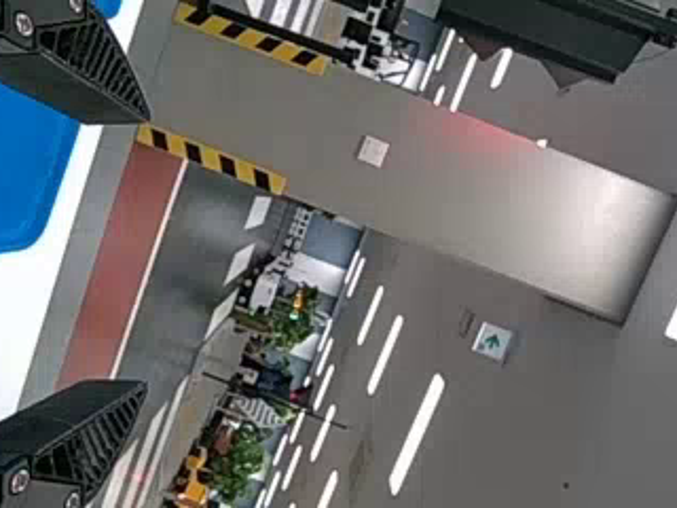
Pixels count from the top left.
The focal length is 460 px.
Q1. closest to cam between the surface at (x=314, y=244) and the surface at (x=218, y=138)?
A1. the surface at (x=218, y=138)

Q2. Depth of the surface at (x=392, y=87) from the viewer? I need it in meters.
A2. 2.3 m

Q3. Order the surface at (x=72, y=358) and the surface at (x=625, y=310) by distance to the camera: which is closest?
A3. the surface at (x=625, y=310)

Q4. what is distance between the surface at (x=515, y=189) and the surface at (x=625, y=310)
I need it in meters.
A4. 0.8 m

